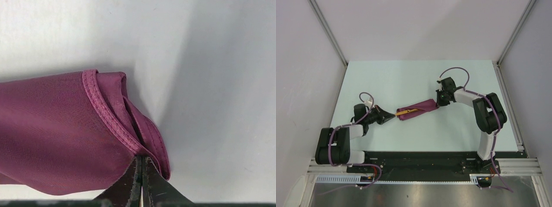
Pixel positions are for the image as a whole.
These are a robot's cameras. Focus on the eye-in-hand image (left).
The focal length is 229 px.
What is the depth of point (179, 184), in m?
0.153
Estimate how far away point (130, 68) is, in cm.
13.3
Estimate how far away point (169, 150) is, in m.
0.145
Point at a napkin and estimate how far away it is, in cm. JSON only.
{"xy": [42, 139], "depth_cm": 15.5}
